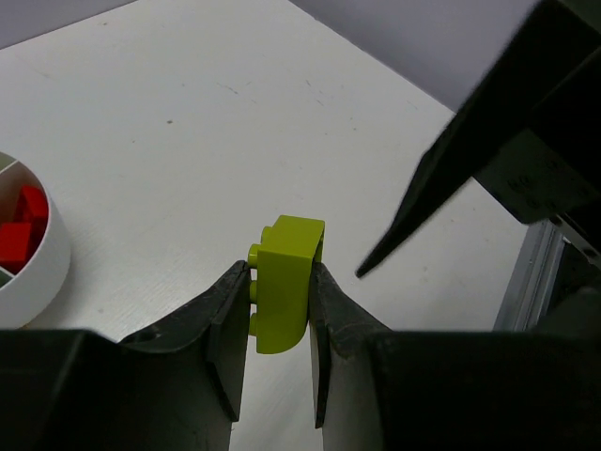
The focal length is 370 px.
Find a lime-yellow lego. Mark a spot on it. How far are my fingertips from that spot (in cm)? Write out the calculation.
Where the fingertips would meet: pixel (280, 270), depth ≈ 14.9 cm
Lime-yellow lego: pixel (286, 253), depth ≈ 12.6 cm
Forward = object depth − fingertip depth = 12.6 − 14.9 = -2.3 cm
Right of the fingertips ≈ 0.3 cm
Down from the fingertips ≈ -0.9 cm
Total distance = √(forward² + right² + down²) = √((-2.3)² + 0.3² + (-0.9)²) = 2.5 cm
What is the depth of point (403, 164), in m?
0.552
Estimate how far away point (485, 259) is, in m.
0.504
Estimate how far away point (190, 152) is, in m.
0.461
